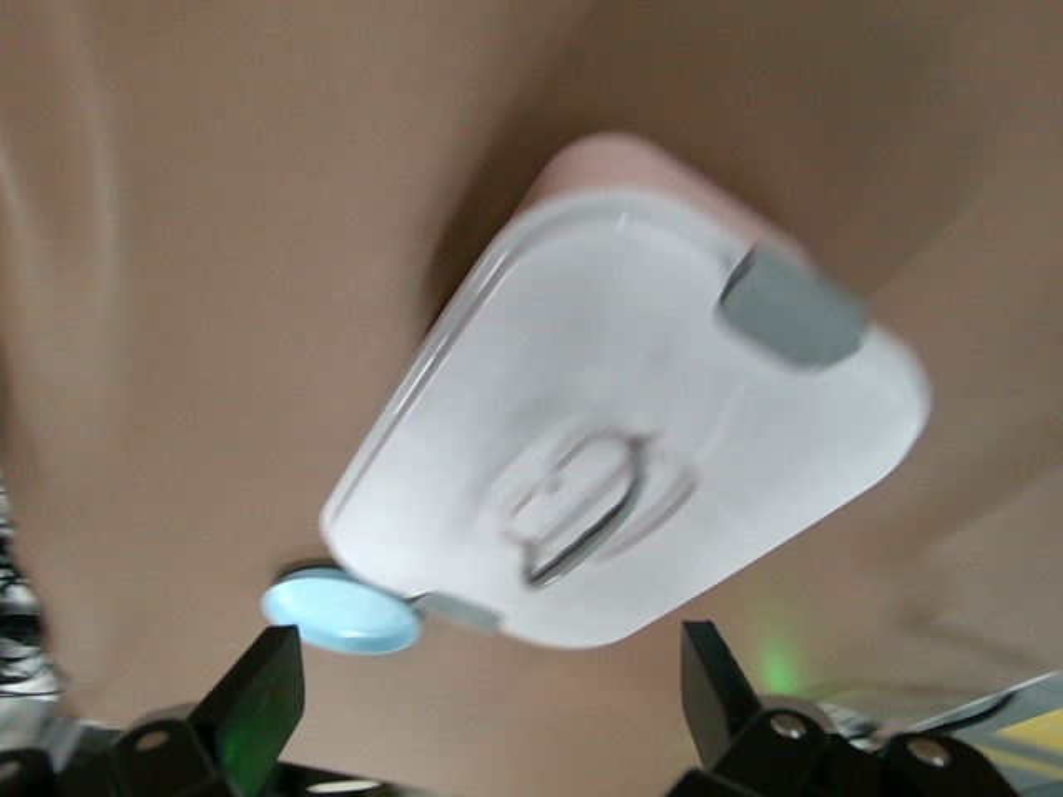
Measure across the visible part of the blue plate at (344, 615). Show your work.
Actual size ≈ 17.6 cm
Edges: (277, 583), (405, 645)
Size in pixels = √((405 - 277)² + (645 - 583)²) = 142 px
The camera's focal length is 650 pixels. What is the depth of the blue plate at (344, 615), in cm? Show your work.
Depth = focal length × actual size / size in pixels = 650 × 17.6 / 142 = 80.6 cm
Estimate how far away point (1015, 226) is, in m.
0.393
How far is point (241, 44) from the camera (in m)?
0.351
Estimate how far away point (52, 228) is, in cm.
43.7
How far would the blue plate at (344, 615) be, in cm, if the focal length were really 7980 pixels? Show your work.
Depth = focal length × actual size / size in pixels = 7980 × 17.6 / 142 = 989.1 cm
